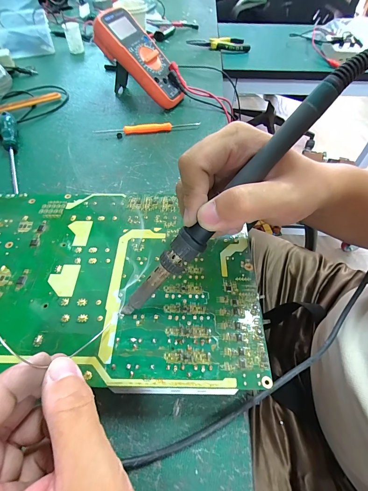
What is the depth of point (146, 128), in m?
0.427
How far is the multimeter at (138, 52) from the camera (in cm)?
45.7
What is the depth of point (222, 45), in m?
0.642
